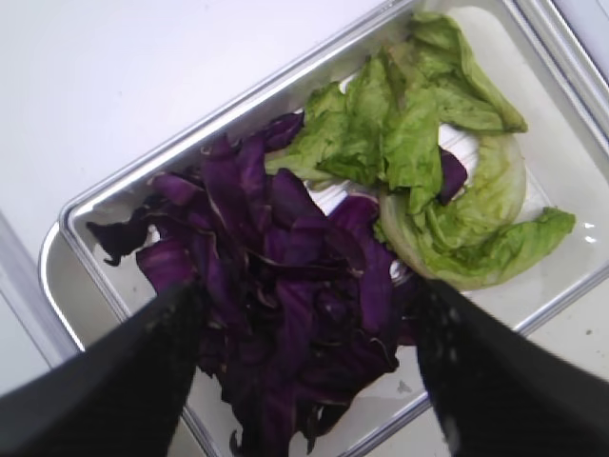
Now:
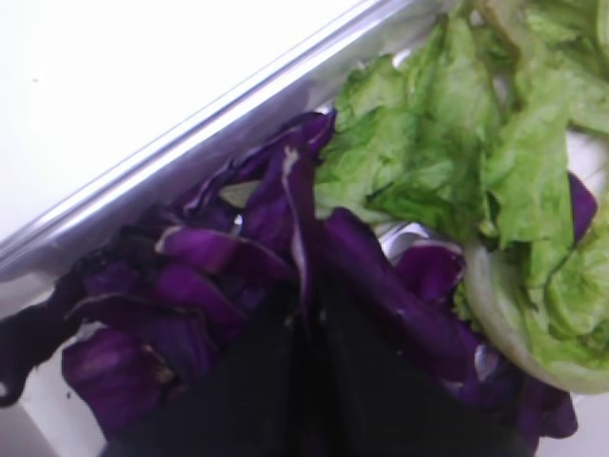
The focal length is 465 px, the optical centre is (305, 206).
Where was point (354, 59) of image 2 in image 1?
[315, 81]
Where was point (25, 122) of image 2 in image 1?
[115, 120]
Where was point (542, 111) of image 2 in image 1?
[417, 112]
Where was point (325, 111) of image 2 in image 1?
[297, 113]
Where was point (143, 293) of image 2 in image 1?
[185, 215]
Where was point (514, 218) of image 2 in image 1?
[398, 172]
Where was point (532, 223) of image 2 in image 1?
[410, 176]
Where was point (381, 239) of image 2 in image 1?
[331, 194]
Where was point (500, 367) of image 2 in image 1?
[407, 275]
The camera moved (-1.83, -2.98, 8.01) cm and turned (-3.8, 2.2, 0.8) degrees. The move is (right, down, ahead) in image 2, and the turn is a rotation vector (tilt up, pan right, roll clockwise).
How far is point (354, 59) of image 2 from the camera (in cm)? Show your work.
Same point in image 1: (315, 81)
Lens distortion: small
With the camera's turn undone = (315, 81) rotated by (3.8, -2.2, -0.8) degrees = (295, 47)
Disparity in x = 295 - 354 = -59 px
Pixels from centre = 295 - 305 = -10 px
Depth = (focal length * move right - pixels from centre * move ahead) / disparity = (465 * (-1.83) - (-10) * 8.01) / (-59) = (-850.95 - (-80.1)) / (-59) = -770.85 / (-59) = 13.1 cm
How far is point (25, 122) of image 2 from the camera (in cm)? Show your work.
Same point in image 1: (115, 120)
Lens distortion: small
With the camera's turn undone = (115, 120) rotated by (3.8, -2.2, -0.8) degrees = (89, 89)
Disparity in x = 89 - 25 = 64 px
Pixels from centre = 89 - 305 = -216 px
Depth = (focal length * move right - pixels from centre * move ahead) / disparity = (465 * (-1.83) - (-216) * 8.01) / 64 = (-850.95 - (-1730.16)) / 64 = 879.21 / 64 = 13.7 cm
